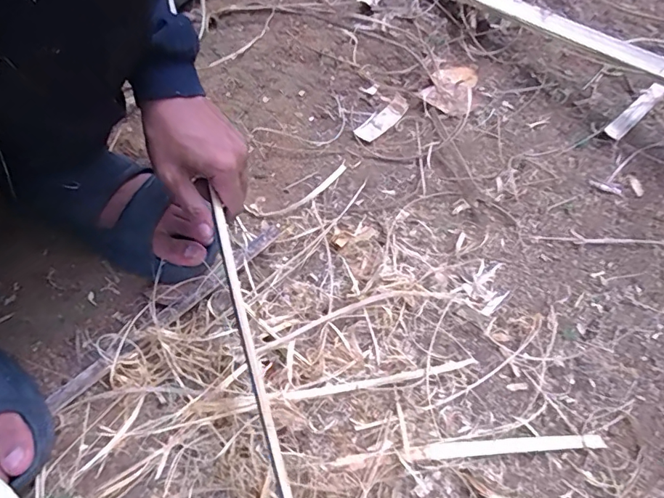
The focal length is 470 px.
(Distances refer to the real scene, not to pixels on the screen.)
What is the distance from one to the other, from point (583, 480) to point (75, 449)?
0.486m

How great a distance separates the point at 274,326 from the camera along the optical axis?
50.0 cm

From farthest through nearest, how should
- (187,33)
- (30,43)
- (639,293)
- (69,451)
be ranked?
(639,293) > (69,451) > (187,33) > (30,43)

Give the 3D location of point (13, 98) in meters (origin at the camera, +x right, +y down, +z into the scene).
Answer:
(-0.209, -0.099, 0.301)

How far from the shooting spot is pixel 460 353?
501 millimetres

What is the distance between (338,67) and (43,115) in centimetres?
46.2

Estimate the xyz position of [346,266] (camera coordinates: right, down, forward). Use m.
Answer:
(0.016, 0.021, 0.541)

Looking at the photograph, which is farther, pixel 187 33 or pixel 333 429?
pixel 333 429

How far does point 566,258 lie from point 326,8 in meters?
0.526

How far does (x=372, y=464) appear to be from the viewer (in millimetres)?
443

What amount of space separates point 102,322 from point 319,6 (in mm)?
588

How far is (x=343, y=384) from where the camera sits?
18.57 inches

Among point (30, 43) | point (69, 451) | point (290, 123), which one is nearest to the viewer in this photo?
point (30, 43)

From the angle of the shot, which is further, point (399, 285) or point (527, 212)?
point (527, 212)

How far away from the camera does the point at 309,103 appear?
0.670 metres

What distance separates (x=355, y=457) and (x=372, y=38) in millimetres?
609

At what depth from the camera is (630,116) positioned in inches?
26.87

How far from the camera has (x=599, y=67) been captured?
28.43 inches

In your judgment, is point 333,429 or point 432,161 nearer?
point 333,429

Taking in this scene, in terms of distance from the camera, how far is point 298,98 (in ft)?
2.200

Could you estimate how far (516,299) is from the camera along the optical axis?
0.537 metres

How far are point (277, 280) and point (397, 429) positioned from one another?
20.1cm

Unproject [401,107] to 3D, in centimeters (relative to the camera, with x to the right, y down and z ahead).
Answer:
(9.9, -20.3, 67.9)
